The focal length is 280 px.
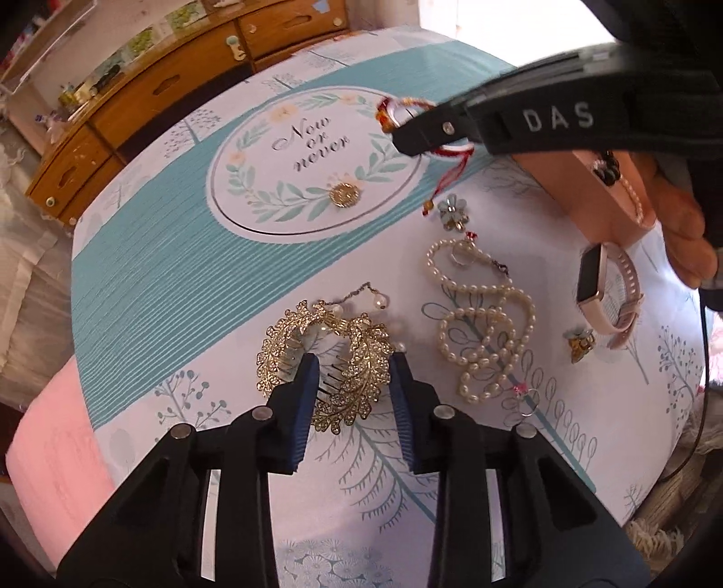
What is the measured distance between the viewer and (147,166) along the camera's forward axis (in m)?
0.252

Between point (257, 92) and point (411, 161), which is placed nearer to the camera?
point (411, 161)

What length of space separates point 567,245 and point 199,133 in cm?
37.8

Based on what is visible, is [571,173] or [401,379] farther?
[571,173]

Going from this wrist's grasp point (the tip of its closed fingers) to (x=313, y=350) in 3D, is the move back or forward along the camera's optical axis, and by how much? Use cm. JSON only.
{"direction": "forward", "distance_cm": 2.0}

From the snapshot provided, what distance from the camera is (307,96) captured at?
0.806ft

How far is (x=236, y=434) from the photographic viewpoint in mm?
66

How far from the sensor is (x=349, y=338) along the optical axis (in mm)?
147

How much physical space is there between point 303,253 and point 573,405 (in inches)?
7.76

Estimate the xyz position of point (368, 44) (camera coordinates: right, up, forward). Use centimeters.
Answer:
(2.1, 35.1, 29.5)

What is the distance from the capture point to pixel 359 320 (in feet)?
0.487

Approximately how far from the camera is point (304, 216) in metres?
0.184

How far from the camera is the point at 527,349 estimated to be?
0.134 metres

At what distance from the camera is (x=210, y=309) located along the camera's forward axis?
0.168 metres

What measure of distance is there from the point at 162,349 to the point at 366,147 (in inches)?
8.63

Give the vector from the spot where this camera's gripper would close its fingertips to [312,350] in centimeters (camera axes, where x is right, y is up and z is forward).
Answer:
(-2.3, -0.3, 2.0)

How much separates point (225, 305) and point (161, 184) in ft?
0.596

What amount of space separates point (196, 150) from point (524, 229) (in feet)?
1.038

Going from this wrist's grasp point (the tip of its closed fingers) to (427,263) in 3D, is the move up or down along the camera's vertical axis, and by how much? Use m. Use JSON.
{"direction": "up", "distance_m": 0.047}

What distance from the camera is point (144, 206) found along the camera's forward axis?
8.75 inches

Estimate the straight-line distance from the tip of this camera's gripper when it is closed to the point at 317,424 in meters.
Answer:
0.043

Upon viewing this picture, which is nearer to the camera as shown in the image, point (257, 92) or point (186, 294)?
point (186, 294)

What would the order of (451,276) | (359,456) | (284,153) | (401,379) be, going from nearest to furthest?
(401,379), (359,456), (451,276), (284,153)

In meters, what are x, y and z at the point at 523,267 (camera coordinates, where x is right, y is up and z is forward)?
(0.107, 0.010, 0.152)

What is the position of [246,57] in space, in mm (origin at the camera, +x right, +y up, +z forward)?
(-303, 638, 545)

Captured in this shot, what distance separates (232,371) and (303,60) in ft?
1.291

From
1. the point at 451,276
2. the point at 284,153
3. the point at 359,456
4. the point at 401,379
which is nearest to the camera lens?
the point at 401,379
